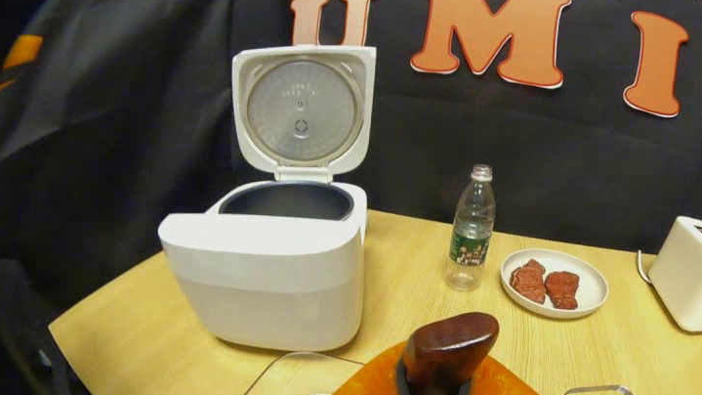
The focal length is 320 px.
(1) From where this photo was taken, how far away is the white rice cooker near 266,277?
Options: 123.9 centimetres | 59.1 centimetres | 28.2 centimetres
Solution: 28.2 centimetres
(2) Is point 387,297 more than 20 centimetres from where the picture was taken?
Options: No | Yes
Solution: Yes
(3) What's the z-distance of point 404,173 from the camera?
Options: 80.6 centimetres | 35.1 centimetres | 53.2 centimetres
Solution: 80.6 centimetres
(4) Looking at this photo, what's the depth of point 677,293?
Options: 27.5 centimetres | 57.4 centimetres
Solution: 27.5 centimetres
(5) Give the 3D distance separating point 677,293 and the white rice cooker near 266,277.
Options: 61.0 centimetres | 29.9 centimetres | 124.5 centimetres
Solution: 61.0 centimetres
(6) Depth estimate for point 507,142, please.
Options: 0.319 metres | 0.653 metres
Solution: 0.653 metres
